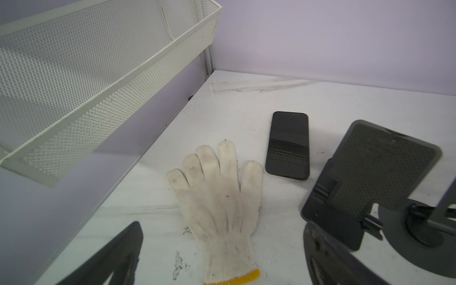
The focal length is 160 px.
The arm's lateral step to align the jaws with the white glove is 1.2 centimetres left.
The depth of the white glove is 24.3 centimetres.
